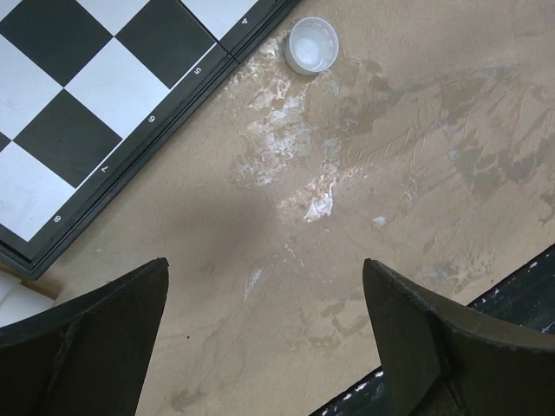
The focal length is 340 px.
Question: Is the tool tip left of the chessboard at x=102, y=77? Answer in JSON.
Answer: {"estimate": false}

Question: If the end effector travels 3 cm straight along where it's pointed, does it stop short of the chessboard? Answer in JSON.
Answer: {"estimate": true}

